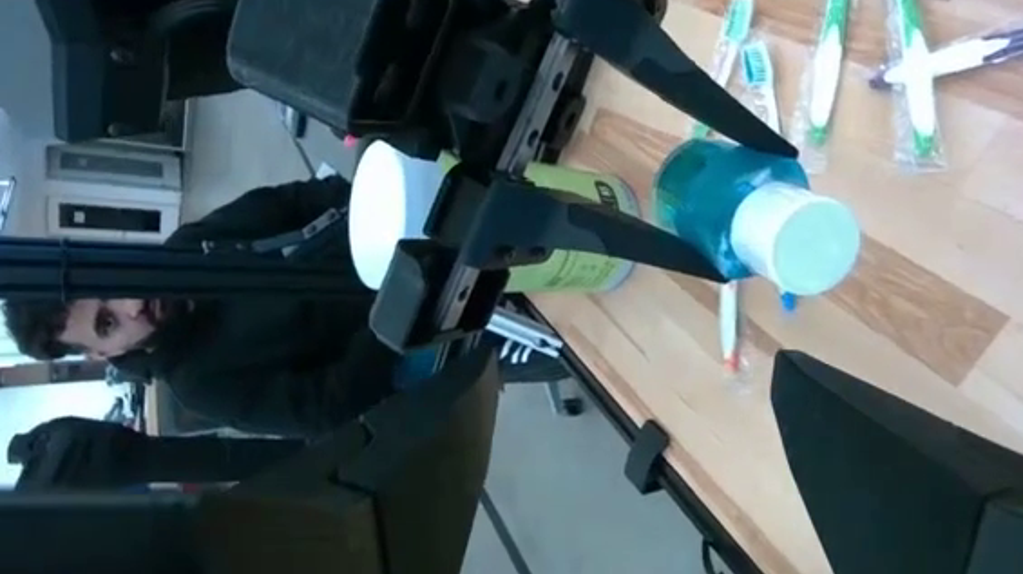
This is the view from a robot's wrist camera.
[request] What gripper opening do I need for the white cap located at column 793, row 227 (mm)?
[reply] 29 millimeters
